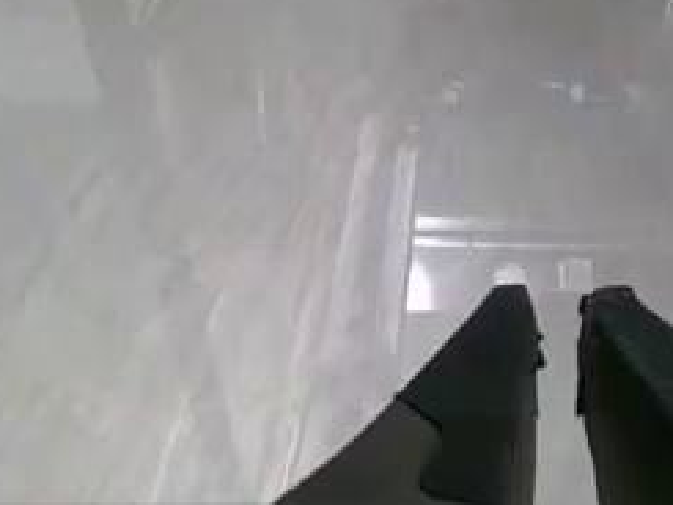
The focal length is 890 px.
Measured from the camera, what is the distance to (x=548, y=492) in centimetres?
24.5

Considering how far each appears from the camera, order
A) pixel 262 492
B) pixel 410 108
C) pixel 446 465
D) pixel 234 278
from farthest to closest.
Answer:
pixel 410 108
pixel 234 278
pixel 262 492
pixel 446 465

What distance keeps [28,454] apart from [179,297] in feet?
0.221

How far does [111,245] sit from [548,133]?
0.583 ft

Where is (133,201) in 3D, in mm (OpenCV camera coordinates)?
(-75, -20, 354)

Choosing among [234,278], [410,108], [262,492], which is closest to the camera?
[262,492]

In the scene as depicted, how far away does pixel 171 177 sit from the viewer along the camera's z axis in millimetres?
363

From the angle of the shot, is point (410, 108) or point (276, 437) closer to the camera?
point (276, 437)

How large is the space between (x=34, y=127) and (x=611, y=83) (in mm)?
253

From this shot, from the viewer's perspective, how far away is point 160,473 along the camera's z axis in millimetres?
263

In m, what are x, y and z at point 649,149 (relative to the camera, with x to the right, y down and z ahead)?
(0.130, -0.042, 0.354)

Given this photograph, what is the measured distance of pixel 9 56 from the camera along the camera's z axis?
44.3 cm

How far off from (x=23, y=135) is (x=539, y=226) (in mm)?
217

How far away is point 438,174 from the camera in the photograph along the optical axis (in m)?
0.352

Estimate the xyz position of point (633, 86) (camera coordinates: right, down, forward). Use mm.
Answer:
(136, -76, 391)

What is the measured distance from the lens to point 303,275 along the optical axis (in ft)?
1.034

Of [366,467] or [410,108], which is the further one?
[410,108]

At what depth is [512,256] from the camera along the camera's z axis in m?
0.314

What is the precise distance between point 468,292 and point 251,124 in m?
0.135

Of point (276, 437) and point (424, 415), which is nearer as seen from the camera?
point (424, 415)

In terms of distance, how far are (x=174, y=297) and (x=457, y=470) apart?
256 mm

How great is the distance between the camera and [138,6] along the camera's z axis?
47.5 centimetres

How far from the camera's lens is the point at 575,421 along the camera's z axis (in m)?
0.261
